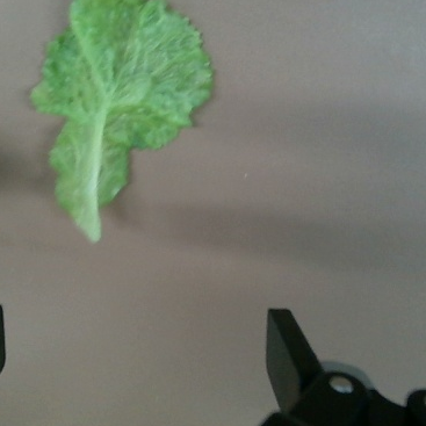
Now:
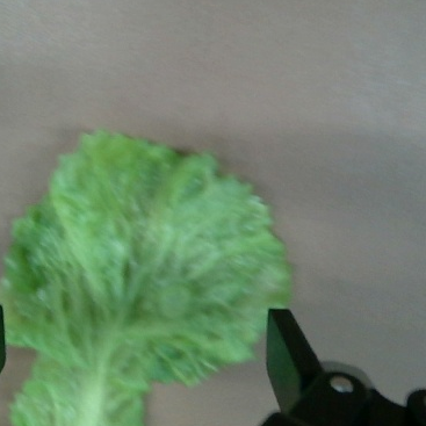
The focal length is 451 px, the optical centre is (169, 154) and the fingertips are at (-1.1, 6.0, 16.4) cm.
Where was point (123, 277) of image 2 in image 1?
[113, 71]
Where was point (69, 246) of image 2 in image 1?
[81, 54]
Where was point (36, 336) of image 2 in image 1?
[64, 108]
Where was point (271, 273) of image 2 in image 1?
[200, 73]
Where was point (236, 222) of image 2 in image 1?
[179, 41]
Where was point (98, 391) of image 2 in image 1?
[99, 139]
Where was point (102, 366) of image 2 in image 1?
[101, 124]
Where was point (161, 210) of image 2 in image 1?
[134, 33]
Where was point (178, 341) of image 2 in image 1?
[146, 115]
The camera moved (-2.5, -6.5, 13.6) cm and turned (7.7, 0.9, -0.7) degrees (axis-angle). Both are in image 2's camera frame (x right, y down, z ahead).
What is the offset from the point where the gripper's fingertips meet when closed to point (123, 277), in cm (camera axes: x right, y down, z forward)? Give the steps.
Match in image 1: (113, 71)
Lens distortion: small
With the camera's turn undone = (113, 71) rotated by (-7.7, -0.9, 0.7) degrees = (107, 132)
Parallax in y = 132 − 277 = -145 px
Pixels from centre = 132 − 154 = -22 px
Depth = (focal length × move down − pixels from centre × move ahead) / parallax = (451 × (-6.5) − (-22) × 13.6) / (-145) = (-2931.5 − (-299.2)) / (-145) = -2632.3 / (-145) = 18.2 cm
Right of the camera = (x − centre x) × depth / focal length = (123 − 169) × 18.2 / 451 = -1.9 cm
Down from the camera = (y − centre y) × depth / focal length = (277 − 154) × 18.2 / 451 = 5.0 cm
From the fingertips = (right, down, depth) − fingertips = (-1.9, 5.0, 18.2) − (-1.1, 6.0, 16.4) = (-0.8, -1.0, 1.8) cm
Between the fingers? no
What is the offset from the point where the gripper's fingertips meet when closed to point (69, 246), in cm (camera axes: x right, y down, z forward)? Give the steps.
Match in image 1: (81, 54)
Lens distortion: small
With the camera's turn undone = (81, 54) rotated by (-7.7, -0.9, 0.7) degrees = (76, 115)
Parallax in y = 115 − 246 = -131 px
Pixels from centre = 115 − 154 = -39 px
Depth = (focal length × move down − pixels from centre × move ahead) / parallax = (451 × (-6.5) − (-39) × 13.6) / (-131) = (-2931.5 − (-530.4)) / (-131) = -2401.1 / (-131) = 18.3 cm
Right of the camera = (x − centre x) × depth / focal length = (69 − 169) × 18.3 / 451 = -4.1 cm
Down from the camera = (y − centre y) × depth / focal length = (246 − 154) × 18.3 / 451 = 3.7 cm
From the fingertips = (right, down, depth) − fingertips = (-4.1, 3.7, 18.3) − (-1.1, 6.0, 16.4) = (-3.0, -2.3, 1.9) cm
Between the fingers? no
